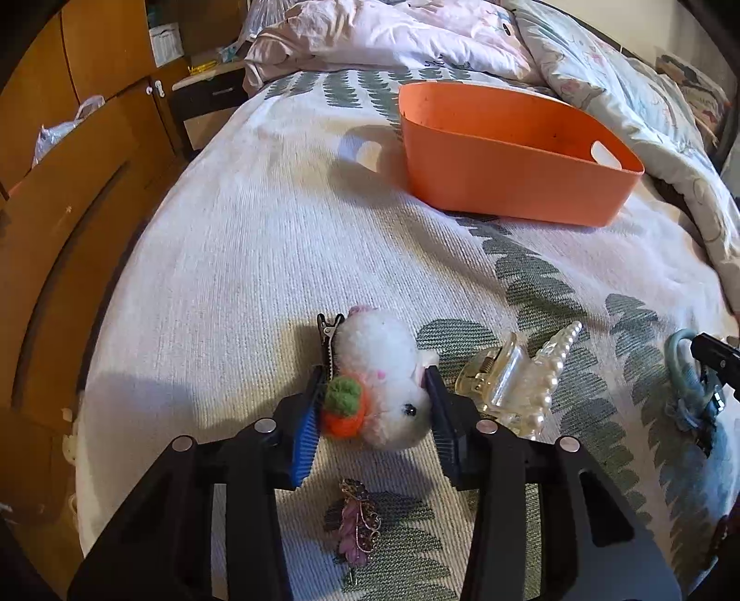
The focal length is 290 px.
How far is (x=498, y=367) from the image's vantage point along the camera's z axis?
11.2 centimetres

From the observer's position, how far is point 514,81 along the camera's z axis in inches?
18.41

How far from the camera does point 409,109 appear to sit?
0.695 ft

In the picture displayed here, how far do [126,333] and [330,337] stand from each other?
0.148 metres

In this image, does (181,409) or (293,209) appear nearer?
(181,409)

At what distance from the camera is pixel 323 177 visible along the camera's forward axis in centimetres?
19.9

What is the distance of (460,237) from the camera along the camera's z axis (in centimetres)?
16.2

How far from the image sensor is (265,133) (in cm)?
25.7

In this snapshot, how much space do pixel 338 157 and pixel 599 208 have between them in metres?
0.212

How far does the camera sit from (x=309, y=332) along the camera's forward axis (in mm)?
133

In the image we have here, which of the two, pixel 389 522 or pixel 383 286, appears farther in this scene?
pixel 383 286

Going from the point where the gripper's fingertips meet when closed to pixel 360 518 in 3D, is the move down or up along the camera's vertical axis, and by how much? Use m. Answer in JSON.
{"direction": "down", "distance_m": 0.049}

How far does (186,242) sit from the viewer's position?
0.171 metres

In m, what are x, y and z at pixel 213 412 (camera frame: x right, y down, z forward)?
(-0.072, 0.050, 0.108)

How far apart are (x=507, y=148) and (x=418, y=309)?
0.106 meters

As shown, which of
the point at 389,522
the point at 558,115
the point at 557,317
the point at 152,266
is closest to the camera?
the point at 389,522

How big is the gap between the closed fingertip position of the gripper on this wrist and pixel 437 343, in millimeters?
36

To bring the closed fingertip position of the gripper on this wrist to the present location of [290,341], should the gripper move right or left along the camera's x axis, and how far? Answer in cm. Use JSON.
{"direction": "left", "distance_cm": 3.8}

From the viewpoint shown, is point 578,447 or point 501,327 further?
point 501,327

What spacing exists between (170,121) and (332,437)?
1.440 m

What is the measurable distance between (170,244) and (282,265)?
10.7cm

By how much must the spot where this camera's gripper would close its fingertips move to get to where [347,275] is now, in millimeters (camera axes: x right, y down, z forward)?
(-13, -49, 23)

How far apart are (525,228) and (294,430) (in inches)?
7.67

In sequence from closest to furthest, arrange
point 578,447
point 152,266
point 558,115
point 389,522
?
1. point 578,447
2. point 389,522
3. point 152,266
4. point 558,115

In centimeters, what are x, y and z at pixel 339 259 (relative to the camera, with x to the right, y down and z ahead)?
(-1.8, -2.3, 15.9)

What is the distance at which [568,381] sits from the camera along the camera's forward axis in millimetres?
127

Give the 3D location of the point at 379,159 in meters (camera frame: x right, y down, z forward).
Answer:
(0.006, -0.117, 0.215)
